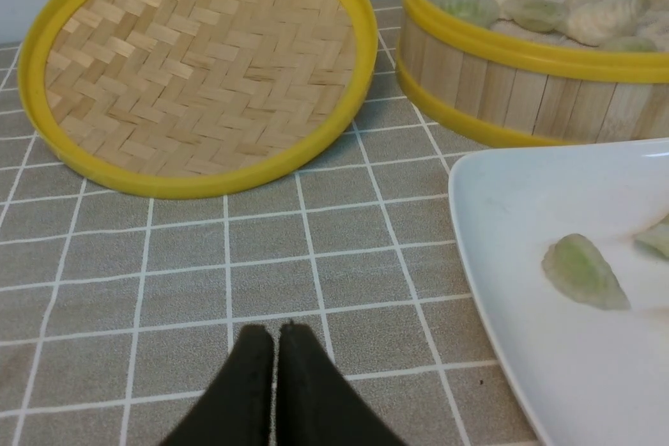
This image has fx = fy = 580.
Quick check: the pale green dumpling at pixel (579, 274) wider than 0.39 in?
yes
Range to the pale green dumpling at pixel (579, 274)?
10.9 in
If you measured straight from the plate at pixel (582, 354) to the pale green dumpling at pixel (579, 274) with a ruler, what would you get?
1.6 in
